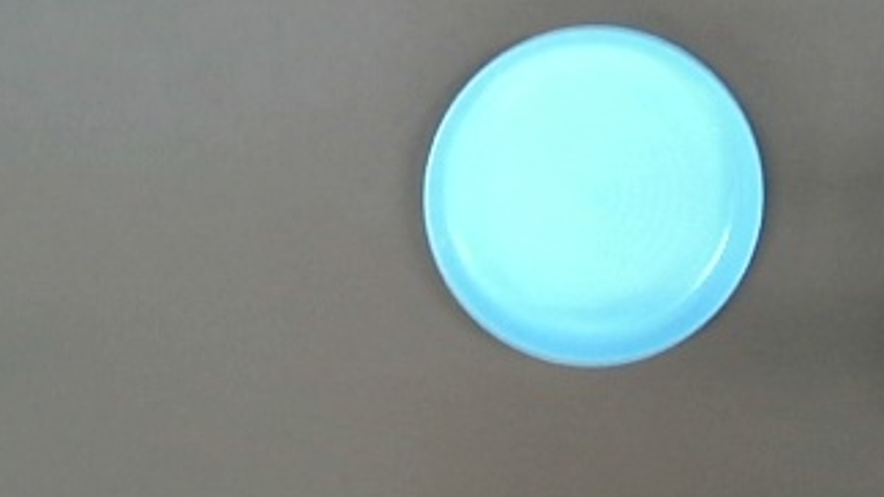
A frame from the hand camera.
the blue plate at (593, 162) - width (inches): 7.3
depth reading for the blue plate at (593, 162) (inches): 23.3
